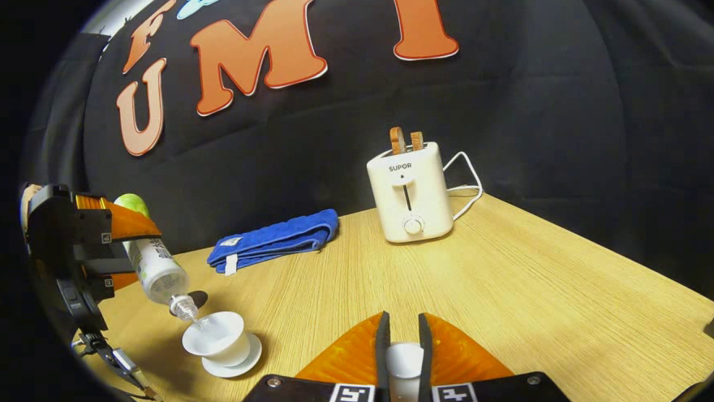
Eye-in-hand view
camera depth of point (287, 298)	0.351 metres
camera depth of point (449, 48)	0.503 metres
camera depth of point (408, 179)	0.385 metres
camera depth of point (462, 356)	0.086 metres
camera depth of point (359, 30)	0.501 metres
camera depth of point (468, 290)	0.253 metres
